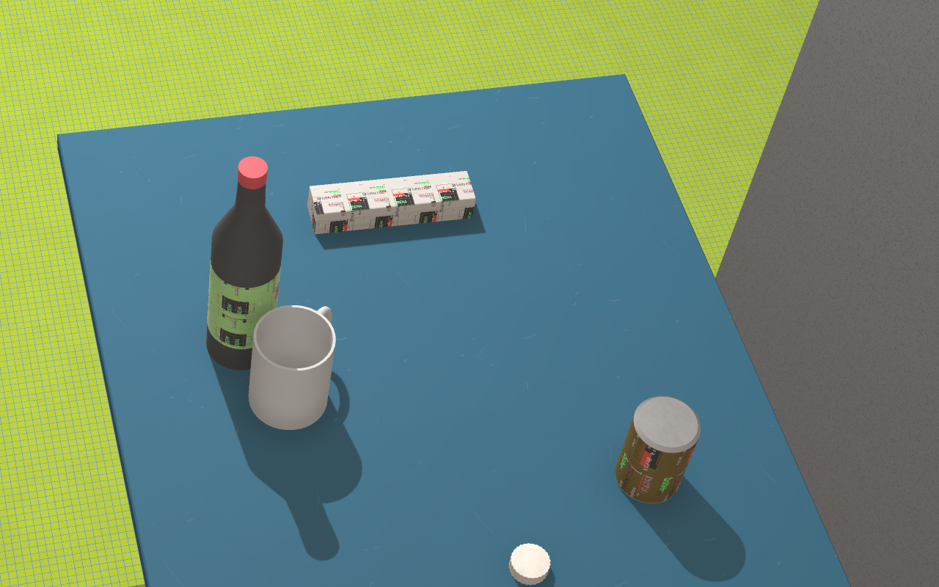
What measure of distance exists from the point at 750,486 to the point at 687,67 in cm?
143.8

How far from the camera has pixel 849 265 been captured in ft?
8.570

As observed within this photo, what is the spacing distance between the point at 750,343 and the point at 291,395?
3.437 feet

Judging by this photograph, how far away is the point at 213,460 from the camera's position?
212.5cm

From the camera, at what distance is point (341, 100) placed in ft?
10.914

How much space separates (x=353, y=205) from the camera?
91.72 inches

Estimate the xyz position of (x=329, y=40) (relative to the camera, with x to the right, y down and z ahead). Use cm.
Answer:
(-24.5, -44.2, 341.3)

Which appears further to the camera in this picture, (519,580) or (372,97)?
(372,97)

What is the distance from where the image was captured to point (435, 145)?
2.461 meters

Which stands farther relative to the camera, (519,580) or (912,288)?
(912,288)

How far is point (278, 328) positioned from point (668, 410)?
43.7 cm

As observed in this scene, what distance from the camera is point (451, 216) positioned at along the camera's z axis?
2381 millimetres

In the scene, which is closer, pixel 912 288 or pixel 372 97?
pixel 912 288

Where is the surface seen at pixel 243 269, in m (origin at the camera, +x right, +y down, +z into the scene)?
(-0.239, -0.025, 2.064)

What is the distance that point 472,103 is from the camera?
8.255ft

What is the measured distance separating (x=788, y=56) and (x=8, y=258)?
4.753 feet

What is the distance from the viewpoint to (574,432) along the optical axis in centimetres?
221.5

